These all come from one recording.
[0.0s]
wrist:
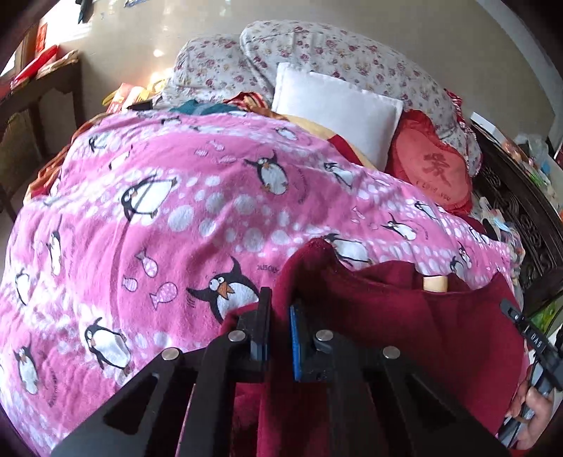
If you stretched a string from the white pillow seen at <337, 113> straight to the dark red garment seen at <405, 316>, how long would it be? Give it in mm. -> 542
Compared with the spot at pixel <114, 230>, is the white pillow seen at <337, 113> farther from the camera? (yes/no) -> yes
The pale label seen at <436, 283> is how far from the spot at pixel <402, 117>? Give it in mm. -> 672
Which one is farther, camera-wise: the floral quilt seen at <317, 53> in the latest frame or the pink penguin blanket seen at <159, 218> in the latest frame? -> floral quilt
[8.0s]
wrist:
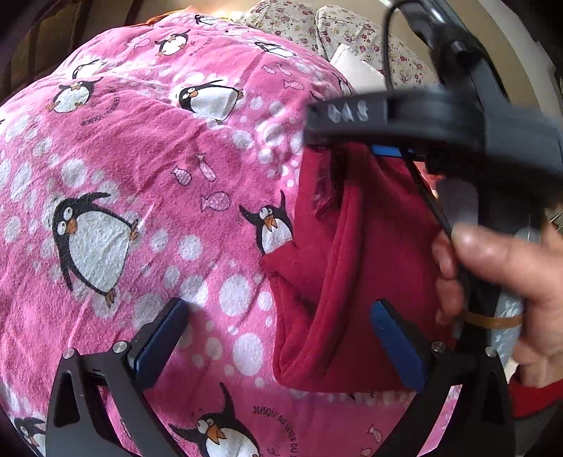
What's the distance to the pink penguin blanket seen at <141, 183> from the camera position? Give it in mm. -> 102
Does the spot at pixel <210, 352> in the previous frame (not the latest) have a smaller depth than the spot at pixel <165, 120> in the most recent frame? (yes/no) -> yes
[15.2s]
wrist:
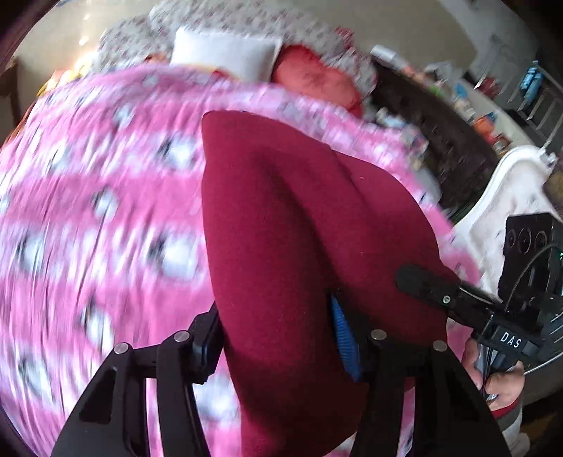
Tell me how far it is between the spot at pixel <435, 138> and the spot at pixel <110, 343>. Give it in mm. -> 1243
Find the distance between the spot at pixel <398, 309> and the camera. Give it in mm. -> 127
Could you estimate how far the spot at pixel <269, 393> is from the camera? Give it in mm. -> 78
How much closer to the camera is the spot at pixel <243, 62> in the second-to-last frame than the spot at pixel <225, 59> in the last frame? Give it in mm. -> 380
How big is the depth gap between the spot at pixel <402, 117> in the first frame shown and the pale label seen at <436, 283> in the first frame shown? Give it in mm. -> 407
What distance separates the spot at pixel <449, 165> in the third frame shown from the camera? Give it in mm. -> 735
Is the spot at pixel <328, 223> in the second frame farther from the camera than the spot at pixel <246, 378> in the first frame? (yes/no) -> yes
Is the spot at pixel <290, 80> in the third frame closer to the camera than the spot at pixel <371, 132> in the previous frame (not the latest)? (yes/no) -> no
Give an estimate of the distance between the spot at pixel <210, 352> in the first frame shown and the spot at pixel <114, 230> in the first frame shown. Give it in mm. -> 137
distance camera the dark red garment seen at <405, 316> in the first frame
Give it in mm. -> 142
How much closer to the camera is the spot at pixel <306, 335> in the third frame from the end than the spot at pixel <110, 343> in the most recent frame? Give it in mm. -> 52
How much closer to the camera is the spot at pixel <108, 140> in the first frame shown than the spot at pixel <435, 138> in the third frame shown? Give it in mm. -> 537
